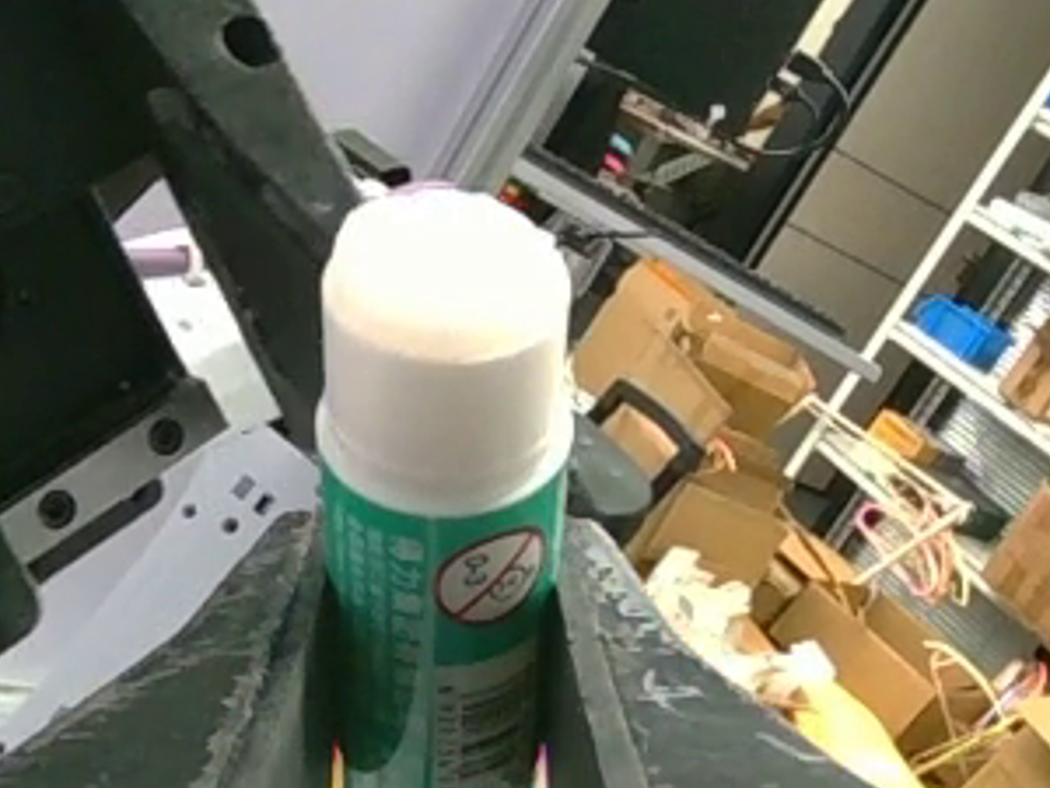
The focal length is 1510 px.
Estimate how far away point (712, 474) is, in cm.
327.6
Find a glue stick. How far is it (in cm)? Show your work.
Position in the image: (446, 422)
Opposite edges: (330, 563), (554, 563)
Size in pixels = 554 − 330 = 224 px
True size ≈ 1.7 cm
Depth = focal length × true size / size in pixels = 1510 × 1.7 / 224 = 11.5 cm
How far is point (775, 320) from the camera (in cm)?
107.9
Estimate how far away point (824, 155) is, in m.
4.510
